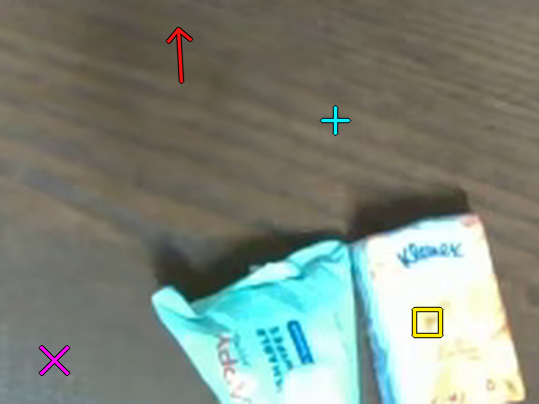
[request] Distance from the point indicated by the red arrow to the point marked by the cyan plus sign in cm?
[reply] 7.5 cm
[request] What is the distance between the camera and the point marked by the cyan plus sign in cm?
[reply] 37.3 cm
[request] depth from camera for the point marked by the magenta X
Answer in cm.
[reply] 33.8 cm
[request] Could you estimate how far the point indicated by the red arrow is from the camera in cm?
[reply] 36.5 cm
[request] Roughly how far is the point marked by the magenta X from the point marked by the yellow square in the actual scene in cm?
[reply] 13.8 cm
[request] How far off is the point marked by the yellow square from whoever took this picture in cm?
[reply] 33.5 cm
